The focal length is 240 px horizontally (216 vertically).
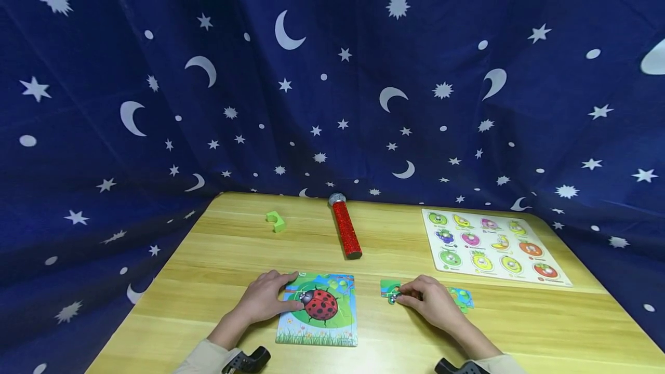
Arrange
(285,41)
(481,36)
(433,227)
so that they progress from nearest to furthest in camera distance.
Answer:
(481,36)
(285,41)
(433,227)

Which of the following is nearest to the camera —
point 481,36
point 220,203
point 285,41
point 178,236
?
point 481,36

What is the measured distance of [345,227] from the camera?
0.619m

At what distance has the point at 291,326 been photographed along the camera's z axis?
0.452 meters

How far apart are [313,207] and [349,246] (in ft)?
0.671

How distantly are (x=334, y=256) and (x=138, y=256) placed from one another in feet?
1.337

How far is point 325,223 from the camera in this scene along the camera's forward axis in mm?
675

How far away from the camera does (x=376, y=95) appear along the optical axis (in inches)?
20.46

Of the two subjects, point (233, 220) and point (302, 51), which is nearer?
point (302, 51)

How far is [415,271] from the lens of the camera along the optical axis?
1.826ft

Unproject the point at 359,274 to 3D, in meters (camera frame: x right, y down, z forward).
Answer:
(0.074, 0.221, 0.548)

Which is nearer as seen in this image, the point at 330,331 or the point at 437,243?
the point at 330,331

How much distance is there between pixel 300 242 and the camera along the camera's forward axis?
61.8 centimetres

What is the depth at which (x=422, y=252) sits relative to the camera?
600 millimetres

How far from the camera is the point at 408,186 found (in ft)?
2.304

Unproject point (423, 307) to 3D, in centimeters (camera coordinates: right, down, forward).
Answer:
(17.9, 24.8, 44.4)

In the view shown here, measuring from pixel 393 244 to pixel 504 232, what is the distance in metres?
0.320

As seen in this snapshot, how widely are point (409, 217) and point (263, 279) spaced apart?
444 mm

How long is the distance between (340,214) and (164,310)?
0.442m

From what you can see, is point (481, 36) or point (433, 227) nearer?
point (481, 36)

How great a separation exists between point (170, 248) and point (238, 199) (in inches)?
9.35

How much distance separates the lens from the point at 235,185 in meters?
0.736

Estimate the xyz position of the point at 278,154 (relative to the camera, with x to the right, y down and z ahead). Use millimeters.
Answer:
(-132, -98, 652)
